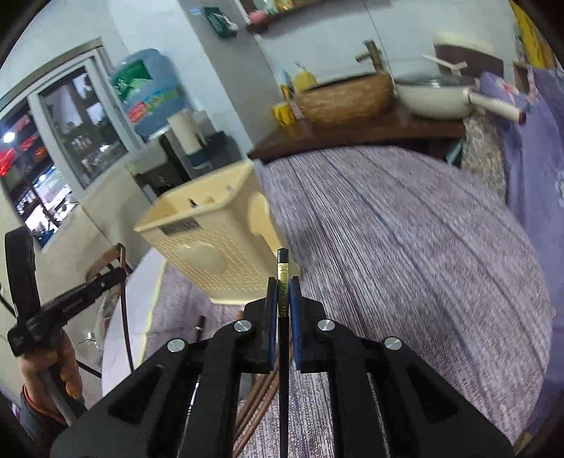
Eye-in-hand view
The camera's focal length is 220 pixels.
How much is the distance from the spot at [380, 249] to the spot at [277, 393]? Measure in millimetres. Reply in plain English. ~206 mm
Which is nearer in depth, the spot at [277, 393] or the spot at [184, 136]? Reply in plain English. Closer: the spot at [277, 393]
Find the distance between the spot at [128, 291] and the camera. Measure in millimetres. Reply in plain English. Its depth is about 410 mm.
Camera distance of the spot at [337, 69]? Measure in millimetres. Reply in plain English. It's about 806 mm away.
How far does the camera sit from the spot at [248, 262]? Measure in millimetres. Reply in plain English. Approximately 203 mm.
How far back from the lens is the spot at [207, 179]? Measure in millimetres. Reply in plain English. 225 mm from the camera.
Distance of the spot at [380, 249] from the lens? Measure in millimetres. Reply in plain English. 252 mm or so.
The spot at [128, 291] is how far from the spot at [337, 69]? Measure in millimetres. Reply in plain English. roughly 1179 mm
